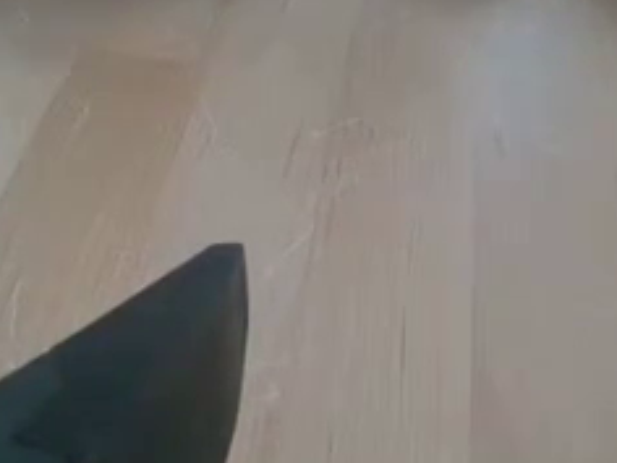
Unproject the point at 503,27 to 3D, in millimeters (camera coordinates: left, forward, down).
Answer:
(-77, 327, -80)

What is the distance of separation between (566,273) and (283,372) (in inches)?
3.45

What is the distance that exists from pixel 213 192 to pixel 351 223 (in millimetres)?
45

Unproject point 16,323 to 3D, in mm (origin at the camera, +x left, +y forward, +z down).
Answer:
(77, 236, 24)

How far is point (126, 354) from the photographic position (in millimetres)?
77

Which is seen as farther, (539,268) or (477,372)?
(539,268)

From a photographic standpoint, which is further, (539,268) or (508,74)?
(508,74)

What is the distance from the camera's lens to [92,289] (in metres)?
0.243

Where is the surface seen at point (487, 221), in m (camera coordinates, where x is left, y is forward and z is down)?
(-0.055, 0.260, -0.003)

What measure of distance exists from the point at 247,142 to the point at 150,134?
0.106 feet

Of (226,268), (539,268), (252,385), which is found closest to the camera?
(226,268)

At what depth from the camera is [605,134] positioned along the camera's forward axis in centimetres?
28.7

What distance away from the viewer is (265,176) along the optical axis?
27.3 cm

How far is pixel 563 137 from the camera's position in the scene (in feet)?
0.937

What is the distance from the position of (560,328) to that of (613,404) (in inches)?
0.99

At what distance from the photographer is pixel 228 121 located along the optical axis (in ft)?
0.949

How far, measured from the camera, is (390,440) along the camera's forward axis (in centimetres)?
21.3

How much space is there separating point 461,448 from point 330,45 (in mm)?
165

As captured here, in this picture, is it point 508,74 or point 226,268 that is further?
point 508,74

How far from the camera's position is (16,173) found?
27.3 centimetres

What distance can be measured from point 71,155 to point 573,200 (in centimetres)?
16.1

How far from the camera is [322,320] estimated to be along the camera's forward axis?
237mm

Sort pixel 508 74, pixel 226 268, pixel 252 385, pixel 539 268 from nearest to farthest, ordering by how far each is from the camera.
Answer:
pixel 226 268, pixel 252 385, pixel 539 268, pixel 508 74
